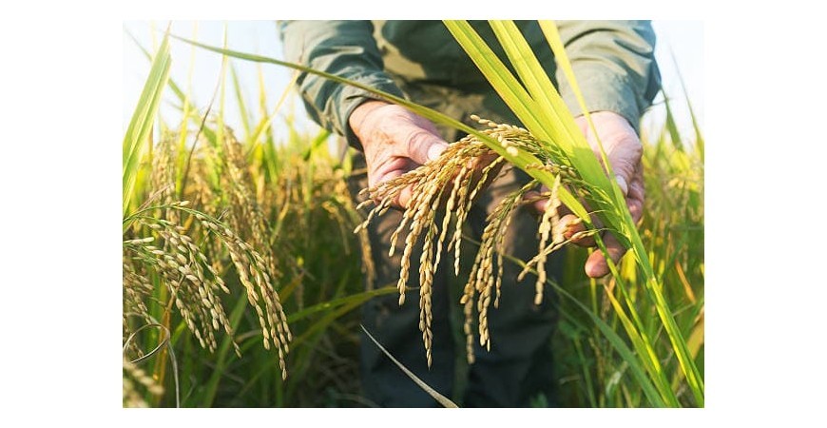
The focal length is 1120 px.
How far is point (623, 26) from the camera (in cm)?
157.7
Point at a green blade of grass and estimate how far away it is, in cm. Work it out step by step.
Location: (421, 111)
Edges: (170, 34), (586, 211)
Apparent size = sqrt((586 - 170)**2 + (211 - 34)**2) = 452 px
Actual size ~ 49.2 cm
Depth = focal length * actual size / apparent size = 1120 * 49.2 / 452 = 121.9 cm
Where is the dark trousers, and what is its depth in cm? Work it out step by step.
Location: (506, 321)
Edges: (454, 90), (463, 404)
Apparent size = sqrt((463 - 454)**2 + (404 - 90)**2) = 314 px
Actual size ~ 52.0 cm
Depth = focal length * actual size / apparent size = 1120 * 52.0 / 314 = 185.5 cm
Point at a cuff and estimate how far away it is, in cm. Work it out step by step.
Location: (604, 96)
Edges: (561, 86), (640, 108)
Apparent size = sqrt((640 - 561)**2 + (108 - 86)**2) = 82 px
Actual size ~ 11.0 cm
Depth = focal length * actual size / apparent size = 1120 * 11.0 / 82 = 150.2 cm
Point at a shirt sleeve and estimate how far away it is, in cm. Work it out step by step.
Location: (338, 61)
Edges: (315, 21), (360, 148)
Apparent size = sqrt((360 - 315)**2 + (148 - 21)**2) = 135 px
Actual size ~ 19.3 cm
Depth = focal length * actual size / apparent size = 1120 * 19.3 / 135 = 160.1 cm
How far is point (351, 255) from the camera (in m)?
1.993
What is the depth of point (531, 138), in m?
1.218
